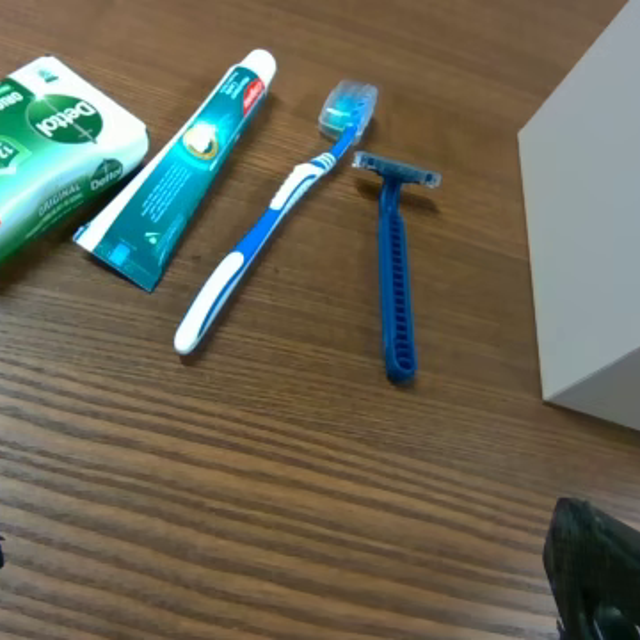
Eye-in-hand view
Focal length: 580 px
Which way is the toothbrush at pixel (x=349, y=107) from the fingertips, left or right, and how far? (Unit: mm) Reply in plain English.
My estimate is 39mm right.
Would moving the gripper 100mm in its pointing direction leave it still before the toothbrush at pixel (x=349, y=107)? (yes/no)
yes
